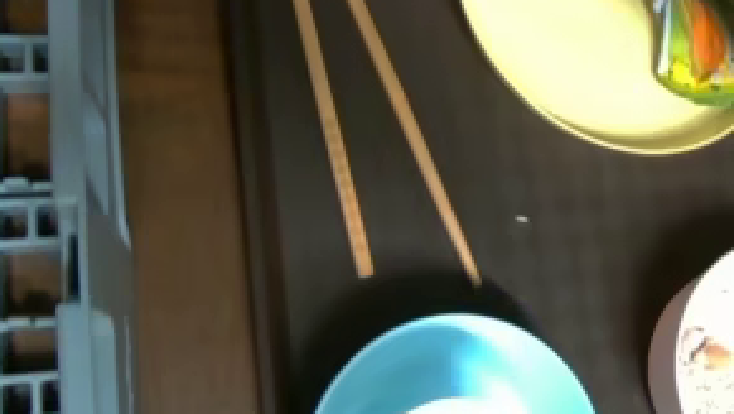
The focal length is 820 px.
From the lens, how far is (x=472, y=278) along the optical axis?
0.370 meters

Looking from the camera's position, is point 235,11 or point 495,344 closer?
point 495,344

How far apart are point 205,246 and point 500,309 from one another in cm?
13.2

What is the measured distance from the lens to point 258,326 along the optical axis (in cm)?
35.0

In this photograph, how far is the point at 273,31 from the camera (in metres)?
0.379

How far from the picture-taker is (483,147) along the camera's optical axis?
38.5 centimetres

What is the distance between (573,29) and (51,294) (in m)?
0.268

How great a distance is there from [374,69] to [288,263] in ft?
0.324

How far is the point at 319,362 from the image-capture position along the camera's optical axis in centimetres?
35.0

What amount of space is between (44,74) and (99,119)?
0.240 ft

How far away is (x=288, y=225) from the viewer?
14.19 inches

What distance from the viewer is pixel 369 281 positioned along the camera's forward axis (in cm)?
36.1

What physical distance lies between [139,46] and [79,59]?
0.365 feet

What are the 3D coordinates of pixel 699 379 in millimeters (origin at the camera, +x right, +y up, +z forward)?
(157, -82, 370)

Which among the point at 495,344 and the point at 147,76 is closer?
the point at 495,344

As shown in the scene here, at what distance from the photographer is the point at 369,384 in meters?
0.305

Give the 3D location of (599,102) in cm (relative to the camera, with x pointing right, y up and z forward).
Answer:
(11.6, 5.2, 40.0)

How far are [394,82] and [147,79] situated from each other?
108mm

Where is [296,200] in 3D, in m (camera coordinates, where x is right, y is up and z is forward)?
(-0.030, 0.003, 0.363)

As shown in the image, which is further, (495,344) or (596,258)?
(596,258)

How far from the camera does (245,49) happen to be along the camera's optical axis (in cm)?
37.4
